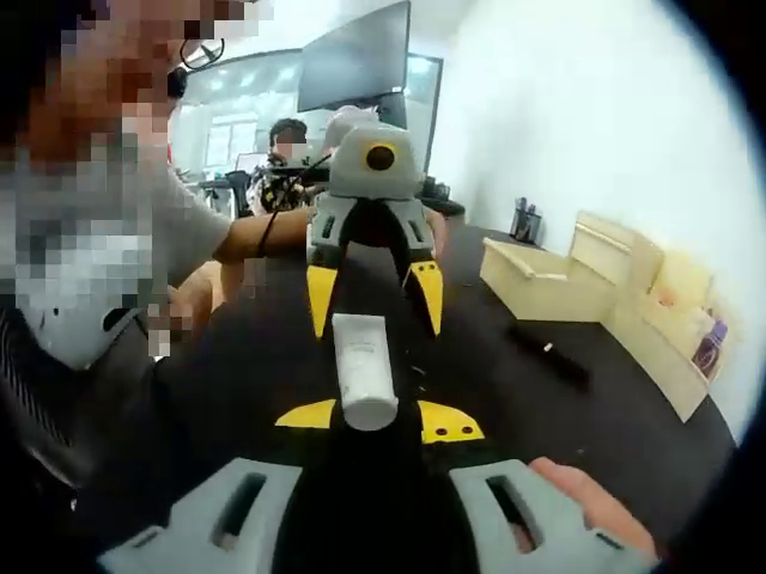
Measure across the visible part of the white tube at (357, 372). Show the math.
Physical size ≈ 2.9 cm
Edges: (338, 375), (390, 368)
Size in pixels = √((390 − 338)² + (375 − 368)²) = 52 px
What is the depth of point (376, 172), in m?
0.190
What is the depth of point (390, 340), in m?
0.195
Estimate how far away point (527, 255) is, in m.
0.339
